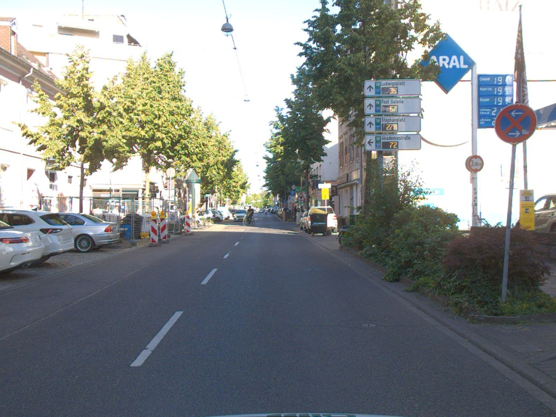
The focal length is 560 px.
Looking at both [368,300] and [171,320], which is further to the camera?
[368,300]

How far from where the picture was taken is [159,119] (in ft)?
112

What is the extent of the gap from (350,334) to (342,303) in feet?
7.62

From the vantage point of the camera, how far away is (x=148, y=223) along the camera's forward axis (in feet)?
98.9

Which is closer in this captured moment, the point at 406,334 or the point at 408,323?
the point at 406,334

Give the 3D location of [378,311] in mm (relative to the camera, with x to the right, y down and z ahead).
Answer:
(1560, 1514, 8654)

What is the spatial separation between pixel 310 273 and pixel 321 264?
7.49 feet

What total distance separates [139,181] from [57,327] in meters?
50.4

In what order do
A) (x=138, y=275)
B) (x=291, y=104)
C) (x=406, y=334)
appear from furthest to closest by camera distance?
1. (x=291, y=104)
2. (x=138, y=275)
3. (x=406, y=334)

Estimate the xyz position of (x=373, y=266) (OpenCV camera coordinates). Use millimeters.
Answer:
(2558, 1477, 14955)

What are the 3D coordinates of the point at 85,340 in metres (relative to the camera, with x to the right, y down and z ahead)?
(-2.35, 1.53, 6.86)

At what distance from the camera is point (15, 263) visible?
12211 millimetres

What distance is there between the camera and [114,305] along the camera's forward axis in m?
9.24

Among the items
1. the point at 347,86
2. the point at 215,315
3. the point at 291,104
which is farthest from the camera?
the point at 291,104

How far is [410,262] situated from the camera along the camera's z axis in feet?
38.4

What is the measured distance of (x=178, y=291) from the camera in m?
10.7

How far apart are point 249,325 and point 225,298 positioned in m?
2.41

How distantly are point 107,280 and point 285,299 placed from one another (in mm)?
4979

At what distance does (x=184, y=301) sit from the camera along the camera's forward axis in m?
9.43

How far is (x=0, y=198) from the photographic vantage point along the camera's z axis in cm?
2634

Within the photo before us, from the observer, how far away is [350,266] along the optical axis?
15.6 metres

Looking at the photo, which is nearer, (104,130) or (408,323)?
(408,323)

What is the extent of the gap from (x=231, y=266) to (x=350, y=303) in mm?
6361
